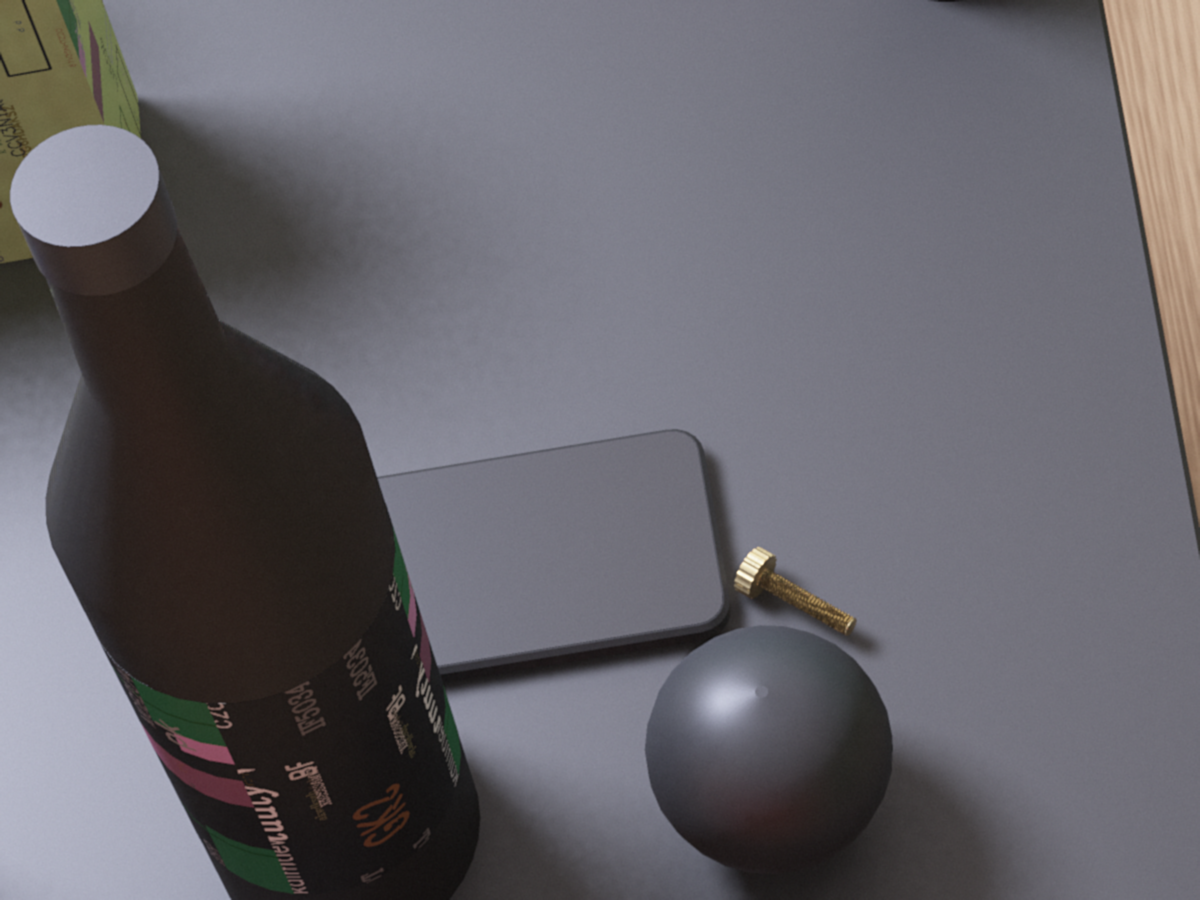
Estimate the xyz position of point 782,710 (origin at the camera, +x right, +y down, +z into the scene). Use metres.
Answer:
(0.047, 0.068, 0.791)

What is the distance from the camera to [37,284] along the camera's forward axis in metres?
0.973

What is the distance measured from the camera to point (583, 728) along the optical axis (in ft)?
2.850

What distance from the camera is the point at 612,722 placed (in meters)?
0.869

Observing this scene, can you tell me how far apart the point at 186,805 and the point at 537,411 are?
0.634 feet

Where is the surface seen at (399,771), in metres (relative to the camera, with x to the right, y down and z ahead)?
(-0.051, 0.082, 0.775)

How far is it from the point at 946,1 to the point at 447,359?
206 mm

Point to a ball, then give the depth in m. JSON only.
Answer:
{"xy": [769, 749], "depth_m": 0.789}

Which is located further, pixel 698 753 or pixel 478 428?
pixel 478 428

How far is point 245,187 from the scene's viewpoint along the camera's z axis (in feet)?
3.231

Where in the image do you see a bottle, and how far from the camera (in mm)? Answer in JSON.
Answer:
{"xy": [238, 560], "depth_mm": 674}

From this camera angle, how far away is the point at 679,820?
0.808 m

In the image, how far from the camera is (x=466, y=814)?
835 mm

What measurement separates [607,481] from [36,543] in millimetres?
174

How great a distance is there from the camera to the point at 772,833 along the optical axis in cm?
79.5

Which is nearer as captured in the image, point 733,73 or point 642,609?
point 642,609

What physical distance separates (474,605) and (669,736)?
10.2 cm

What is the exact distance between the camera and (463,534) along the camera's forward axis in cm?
89.7
